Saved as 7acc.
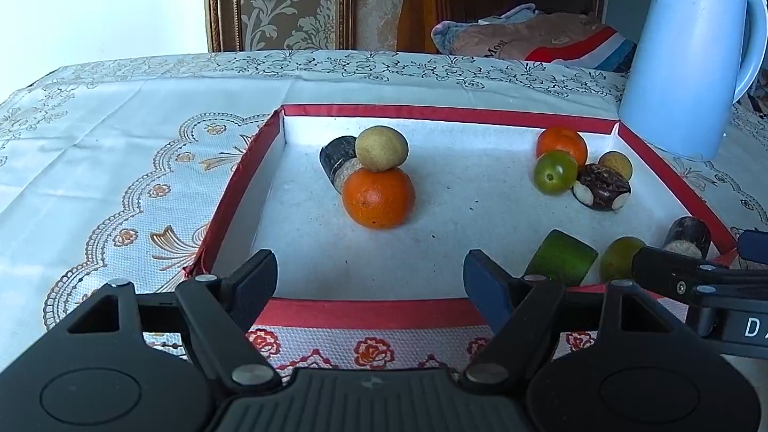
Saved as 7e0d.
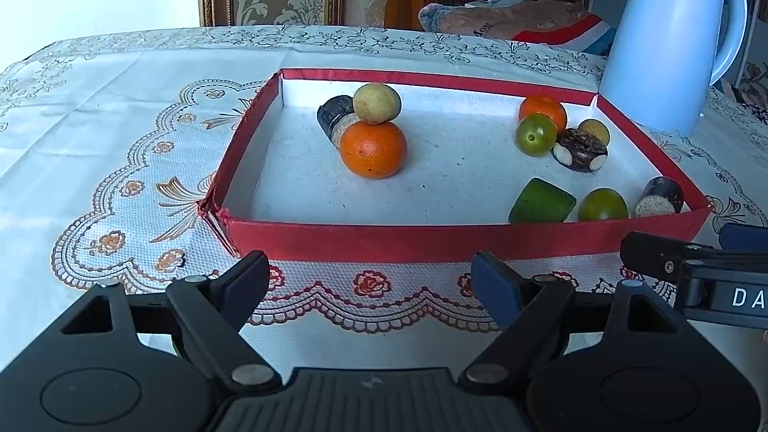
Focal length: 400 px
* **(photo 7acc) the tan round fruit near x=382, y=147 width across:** 32 millimeters
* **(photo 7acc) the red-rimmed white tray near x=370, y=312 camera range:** 165 millimeters
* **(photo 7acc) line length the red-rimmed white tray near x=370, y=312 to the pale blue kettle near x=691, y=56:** 424 millimeters
